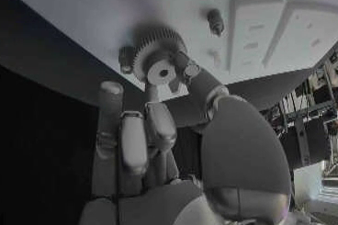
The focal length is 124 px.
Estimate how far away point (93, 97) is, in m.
0.241
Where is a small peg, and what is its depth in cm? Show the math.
Position in the image: (214, 19)
Opposite edges: (211, 10), (220, 35)
Size in the image = √((220 − 211)² + (35 − 10)²) = 27 px
True size ≈ 2.3 cm
Distance = focal length × true size ÷ size in the image = 124 × 2.3 ÷ 27 = 10.6 cm
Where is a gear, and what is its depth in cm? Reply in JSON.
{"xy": [158, 55], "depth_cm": 12.1}
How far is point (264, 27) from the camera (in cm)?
10.8
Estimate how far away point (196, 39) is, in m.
0.133
